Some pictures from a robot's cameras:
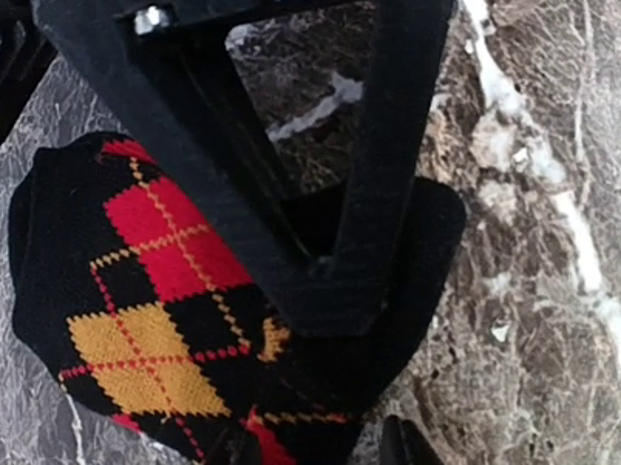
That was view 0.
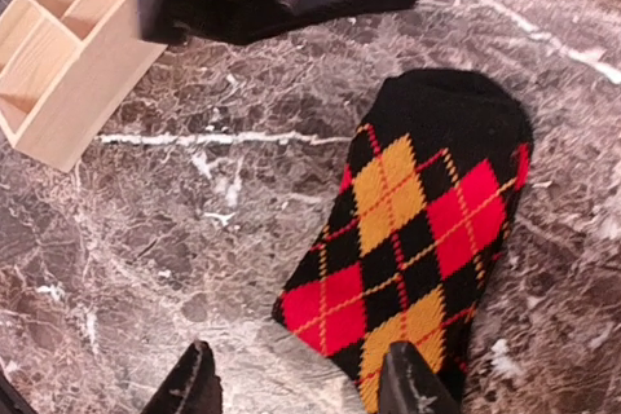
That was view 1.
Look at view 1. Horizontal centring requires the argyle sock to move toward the left.
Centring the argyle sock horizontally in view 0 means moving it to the right.
